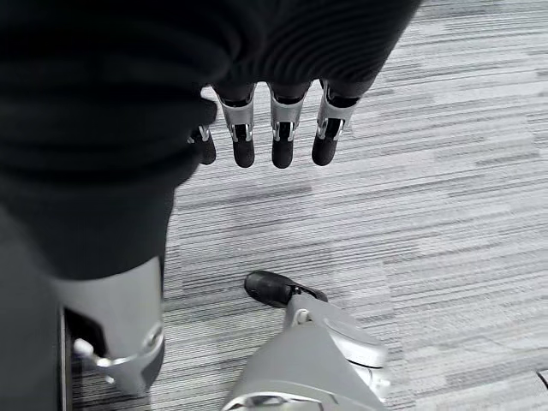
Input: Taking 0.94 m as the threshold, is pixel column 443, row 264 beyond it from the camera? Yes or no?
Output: no
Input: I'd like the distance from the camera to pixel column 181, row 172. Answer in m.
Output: 0.066
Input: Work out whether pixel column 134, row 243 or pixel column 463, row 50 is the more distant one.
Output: pixel column 463, row 50
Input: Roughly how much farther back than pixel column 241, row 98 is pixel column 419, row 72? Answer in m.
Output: 0.570
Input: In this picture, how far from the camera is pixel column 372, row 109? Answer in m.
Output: 0.666
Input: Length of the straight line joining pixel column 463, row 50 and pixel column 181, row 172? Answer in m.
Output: 0.942
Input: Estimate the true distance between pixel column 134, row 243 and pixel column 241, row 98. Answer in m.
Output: 0.079
